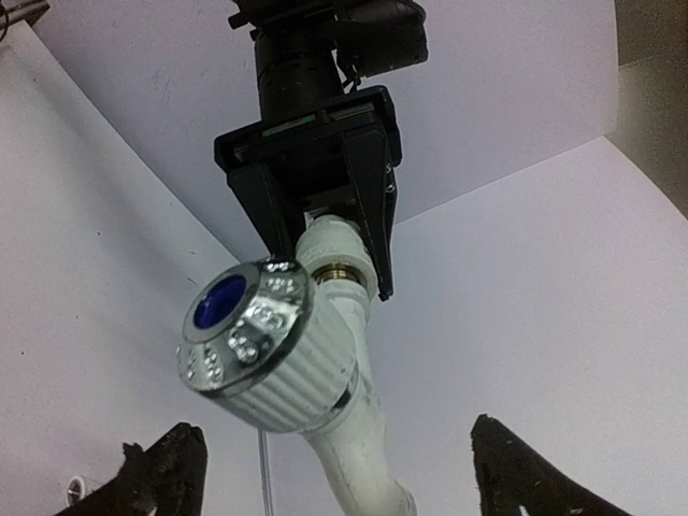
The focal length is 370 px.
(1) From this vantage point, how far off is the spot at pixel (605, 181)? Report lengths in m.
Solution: It's roughly 0.642 m from the lens.
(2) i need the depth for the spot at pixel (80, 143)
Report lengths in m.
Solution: Maybe 0.441 m.
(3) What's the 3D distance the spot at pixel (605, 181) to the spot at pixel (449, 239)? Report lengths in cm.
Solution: Estimated: 38.2 cm.
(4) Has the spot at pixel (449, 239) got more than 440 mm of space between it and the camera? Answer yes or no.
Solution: yes
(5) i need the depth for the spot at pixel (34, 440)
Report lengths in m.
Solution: The depth is 0.232 m.
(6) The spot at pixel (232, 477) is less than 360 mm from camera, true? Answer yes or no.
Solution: no
